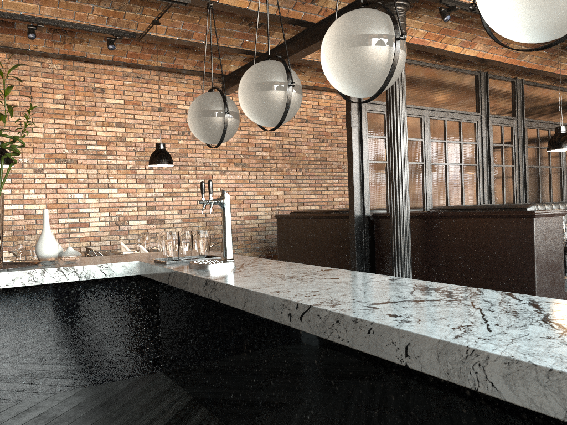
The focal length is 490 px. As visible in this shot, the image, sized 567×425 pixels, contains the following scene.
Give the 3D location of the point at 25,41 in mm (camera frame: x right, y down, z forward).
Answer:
(-3404, -2258, 6471)

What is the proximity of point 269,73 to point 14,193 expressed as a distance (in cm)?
574

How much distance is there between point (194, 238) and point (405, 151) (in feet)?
8.05

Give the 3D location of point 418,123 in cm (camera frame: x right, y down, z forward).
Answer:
(174, -115, 630)

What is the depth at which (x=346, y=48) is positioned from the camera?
1.81 metres

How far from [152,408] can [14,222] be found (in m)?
4.81

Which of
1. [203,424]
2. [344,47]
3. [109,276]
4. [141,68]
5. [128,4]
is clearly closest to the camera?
[344,47]

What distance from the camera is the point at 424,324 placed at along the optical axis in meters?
1.39

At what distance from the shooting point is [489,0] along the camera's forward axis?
131cm

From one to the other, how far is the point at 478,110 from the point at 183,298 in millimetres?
5337

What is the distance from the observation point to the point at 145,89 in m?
7.78

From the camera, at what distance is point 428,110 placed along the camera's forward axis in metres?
6.35

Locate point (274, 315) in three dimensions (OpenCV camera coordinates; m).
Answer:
(-0.03, 0.40, 1.93)

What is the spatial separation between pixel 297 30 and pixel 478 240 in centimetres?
392

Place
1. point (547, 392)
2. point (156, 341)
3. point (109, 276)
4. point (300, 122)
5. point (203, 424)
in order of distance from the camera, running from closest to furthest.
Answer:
point (547, 392) < point (203, 424) < point (109, 276) < point (156, 341) < point (300, 122)

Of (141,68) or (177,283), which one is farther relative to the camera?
(141,68)

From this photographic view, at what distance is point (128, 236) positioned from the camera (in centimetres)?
762

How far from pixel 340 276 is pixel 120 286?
1.98 meters

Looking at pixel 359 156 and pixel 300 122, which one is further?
pixel 300 122

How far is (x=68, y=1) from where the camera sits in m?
5.47

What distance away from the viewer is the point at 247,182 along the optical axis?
873 centimetres

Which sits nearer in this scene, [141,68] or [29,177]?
[29,177]

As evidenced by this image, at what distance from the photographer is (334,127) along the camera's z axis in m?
9.77
